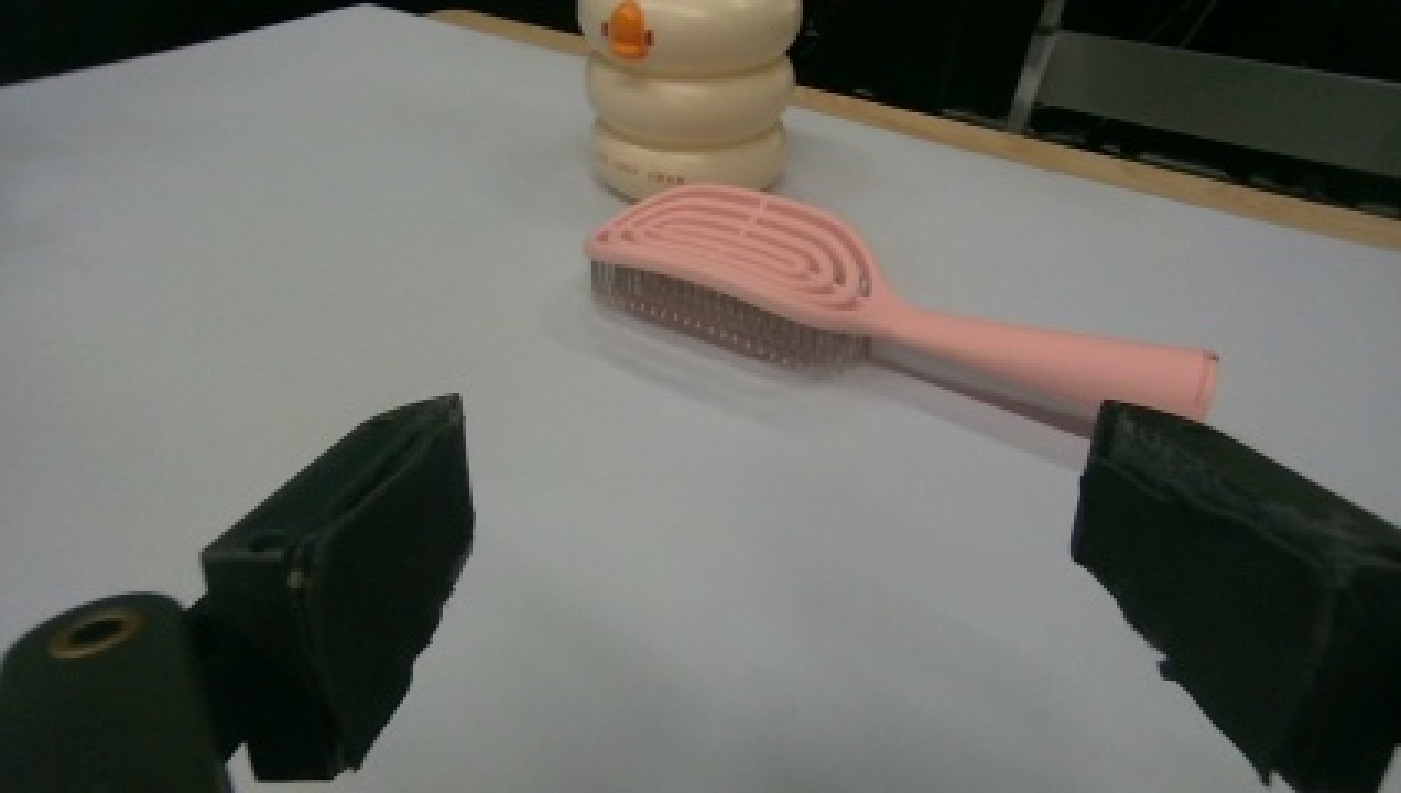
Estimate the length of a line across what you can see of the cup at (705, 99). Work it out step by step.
True span ≈ 9.3 cm
Edge pixels: (589, 99), (788, 99)
Span in pixels = 788 - 589 = 199 px
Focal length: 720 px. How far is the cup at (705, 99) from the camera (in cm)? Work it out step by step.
Distance = focal length × true span / span in pixels = 720 × 9.3 / 199 = 33.6 cm
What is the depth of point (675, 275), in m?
0.26
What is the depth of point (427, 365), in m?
0.27
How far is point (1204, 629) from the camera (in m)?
0.07
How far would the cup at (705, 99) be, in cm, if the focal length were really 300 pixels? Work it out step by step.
Distance = focal length × true span / span in pixels = 300 × 9.3 / 199 = 14.0 cm
